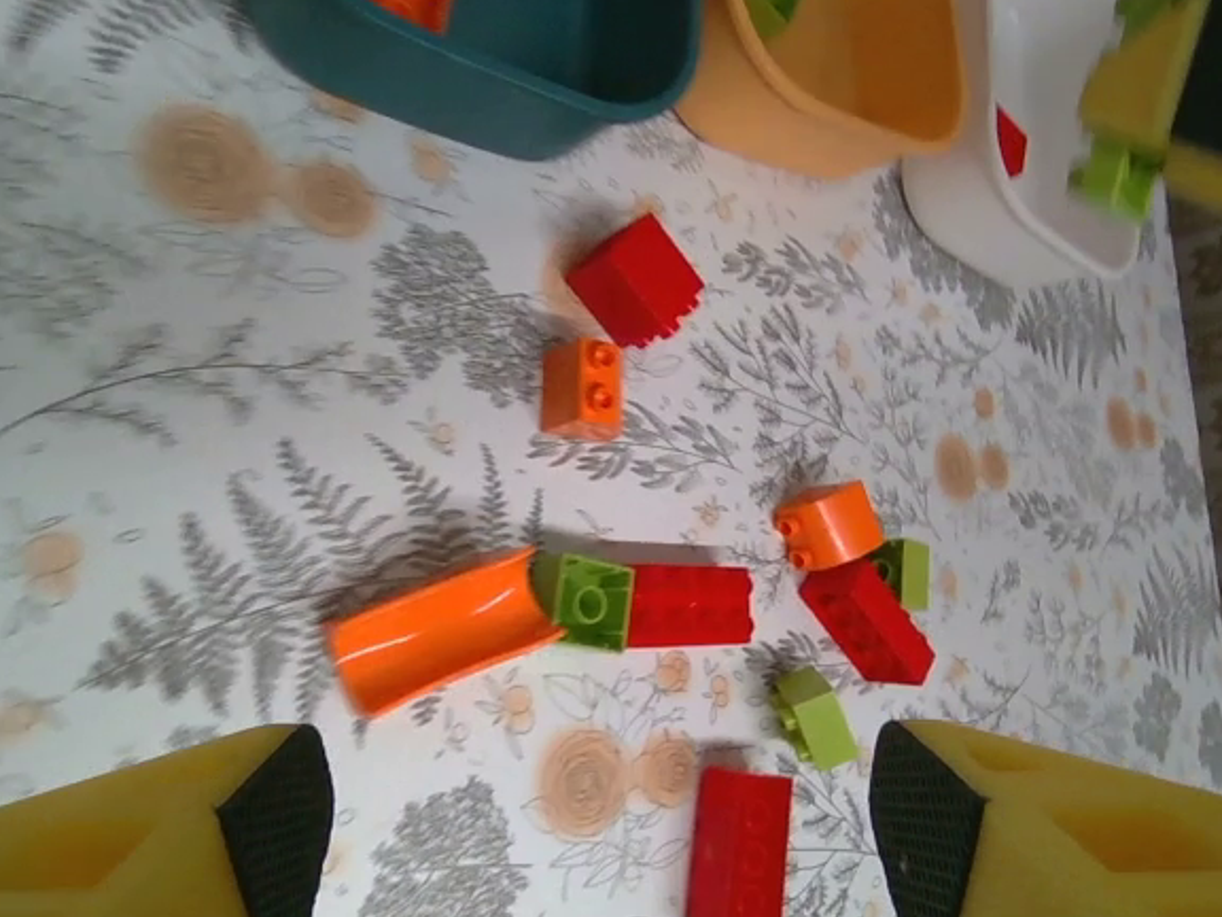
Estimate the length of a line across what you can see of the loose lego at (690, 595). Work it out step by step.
Physical size ≈ 3.1 cm
Edge pixels: (690, 565), (690, 646)
Apparent size = 646 − 565 = 81 px
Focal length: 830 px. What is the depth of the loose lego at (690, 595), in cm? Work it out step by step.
Distance from the camera = focal length × physical size ÷ apparent size = 830 × 3.1 ÷ 81 = 31.8 cm
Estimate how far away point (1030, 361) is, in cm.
53.7
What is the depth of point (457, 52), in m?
0.25
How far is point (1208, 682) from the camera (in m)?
0.61
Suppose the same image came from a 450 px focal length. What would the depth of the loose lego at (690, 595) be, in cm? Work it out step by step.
Distance from the camera = focal length × physical size ÷ apparent size = 450 × 3.1 ÷ 81 = 17.2 cm
